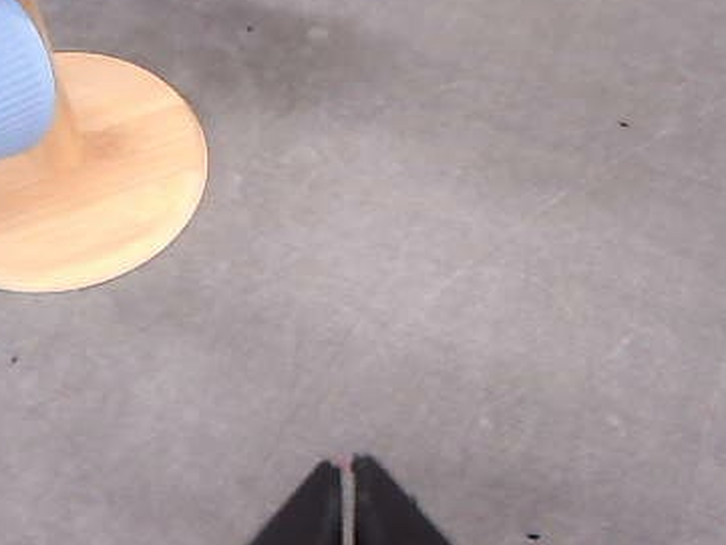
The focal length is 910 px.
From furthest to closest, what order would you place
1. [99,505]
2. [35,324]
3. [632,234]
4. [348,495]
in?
1. [632,234]
2. [35,324]
3. [99,505]
4. [348,495]

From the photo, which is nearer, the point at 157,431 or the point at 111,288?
the point at 157,431

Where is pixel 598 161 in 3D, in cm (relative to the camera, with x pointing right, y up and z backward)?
(13.0, 6.1, -50.6)

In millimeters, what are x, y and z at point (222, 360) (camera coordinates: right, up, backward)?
(-67, -42, -429)

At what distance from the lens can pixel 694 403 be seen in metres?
0.433

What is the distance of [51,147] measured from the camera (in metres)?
0.449

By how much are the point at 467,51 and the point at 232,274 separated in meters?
0.206

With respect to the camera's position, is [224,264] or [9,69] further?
[224,264]

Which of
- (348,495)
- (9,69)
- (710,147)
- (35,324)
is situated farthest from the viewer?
(710,147)

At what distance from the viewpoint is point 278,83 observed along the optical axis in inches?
20.56

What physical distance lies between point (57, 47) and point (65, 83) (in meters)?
0.047

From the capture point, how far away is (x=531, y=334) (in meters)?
0.447

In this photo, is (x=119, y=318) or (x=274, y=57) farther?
(x=274, y=57)

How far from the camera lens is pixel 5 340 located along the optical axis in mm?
428

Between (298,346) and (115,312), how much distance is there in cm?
9.1

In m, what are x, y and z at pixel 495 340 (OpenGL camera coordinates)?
(0.065, -0.033, -0.444)

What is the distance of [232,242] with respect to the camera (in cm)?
46.5

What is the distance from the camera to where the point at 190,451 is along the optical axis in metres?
0.406

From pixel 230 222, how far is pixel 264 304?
5.3 centimetres

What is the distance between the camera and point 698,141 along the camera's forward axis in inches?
20.38

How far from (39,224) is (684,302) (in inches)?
12.79

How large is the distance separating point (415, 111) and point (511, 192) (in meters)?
0.074

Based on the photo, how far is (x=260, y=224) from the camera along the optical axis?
471 millimetres
